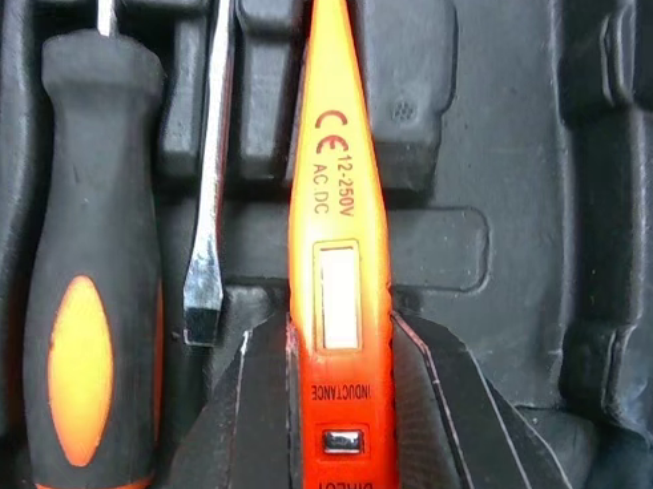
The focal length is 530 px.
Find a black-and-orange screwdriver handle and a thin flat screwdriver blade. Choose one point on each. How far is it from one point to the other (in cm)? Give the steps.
Black-and-orange screwdriver handle: pixel (92, 320), depth ≈ 9.5 cm
Thin flat screwdriver blade: pixel (205, 241), depth ≈ 10.0 cm
Offset in the image plane ≈ 2.5 cm
Depth offset = 10.0 - 9.5 = 0.5 cm
Total distance = √(offset in the image plane² + depth offset²) = √(2.5² + 0.5²) = 2.5 cm
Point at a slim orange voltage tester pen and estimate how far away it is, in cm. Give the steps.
Position in the image: (335, 174)
Edge pixels: (289, 284), (389, 278)
Apparent size = √((389 - 289)² + (284 - 278)²) = 100 px
Actual size ≈ 1.8 cm
Distance from the camera = focal length × actual size / apparent size = 530 × 1.8 / 100 = 9.5 cm
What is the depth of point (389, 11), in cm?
9.8
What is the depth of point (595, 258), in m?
0.12
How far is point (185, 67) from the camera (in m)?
0.10
